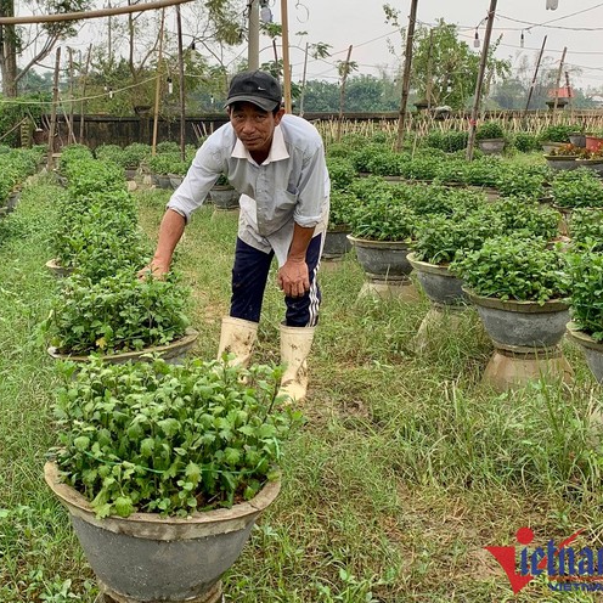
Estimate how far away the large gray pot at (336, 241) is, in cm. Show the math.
Opposite edges: (336, 225), (336, 259)
Real span ≈ 33.0 cm
Span in the image = 259 - 225 = 34 px
Focal length ≈ 720 px
Distance from the camera = focal length × real span / span in the image = 720 × 33.0 / 34 = 698.8 cm
